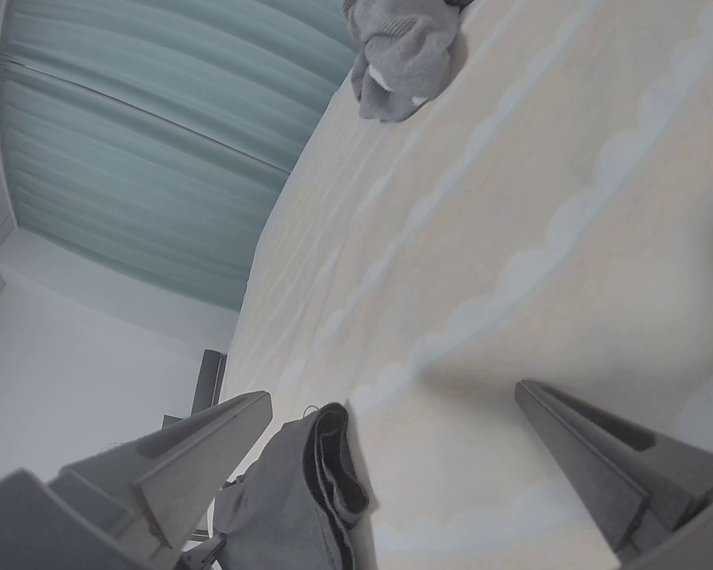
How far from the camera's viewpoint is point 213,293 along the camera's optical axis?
2.41 m

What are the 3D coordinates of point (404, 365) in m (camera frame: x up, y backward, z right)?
(-0.041, -0.132, 0.024)

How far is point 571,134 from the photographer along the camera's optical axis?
76mm

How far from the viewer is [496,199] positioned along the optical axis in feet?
0.35

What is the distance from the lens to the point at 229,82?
108.7cm

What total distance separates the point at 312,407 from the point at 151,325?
260.8 centimetres

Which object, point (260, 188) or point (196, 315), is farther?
point (196, 315)

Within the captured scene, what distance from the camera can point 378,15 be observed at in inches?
6.48

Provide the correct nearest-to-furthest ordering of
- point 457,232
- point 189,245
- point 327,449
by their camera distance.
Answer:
point 457,232
point 327,449
point 189,245

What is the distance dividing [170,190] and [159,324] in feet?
4.08

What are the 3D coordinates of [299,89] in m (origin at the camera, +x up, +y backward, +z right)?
(0.975, -1.143, -0.310)

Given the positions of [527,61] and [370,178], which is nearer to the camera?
[527,61]

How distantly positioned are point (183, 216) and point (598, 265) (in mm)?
2172

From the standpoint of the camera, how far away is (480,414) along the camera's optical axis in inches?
3.44

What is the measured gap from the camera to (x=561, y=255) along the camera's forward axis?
0.246 feet

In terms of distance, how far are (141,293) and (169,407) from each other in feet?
3.42

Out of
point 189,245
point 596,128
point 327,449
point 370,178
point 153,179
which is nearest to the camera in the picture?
point 596,128

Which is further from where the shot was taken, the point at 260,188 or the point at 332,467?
the point at 260,188

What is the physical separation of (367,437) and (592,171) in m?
0.16

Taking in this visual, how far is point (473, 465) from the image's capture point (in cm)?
8.3

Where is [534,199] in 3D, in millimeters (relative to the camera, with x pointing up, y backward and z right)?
(33, -88, 70)

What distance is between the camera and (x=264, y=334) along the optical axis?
1.596 feet

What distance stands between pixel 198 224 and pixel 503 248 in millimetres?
2120
